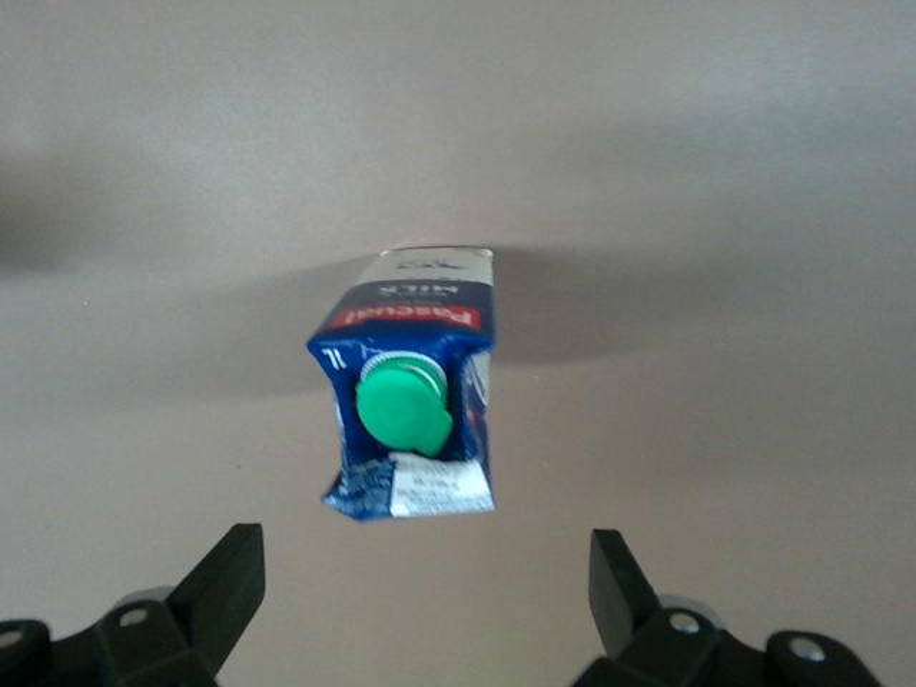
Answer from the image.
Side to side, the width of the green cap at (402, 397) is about 3 cm.
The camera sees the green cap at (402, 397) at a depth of 19 cm.
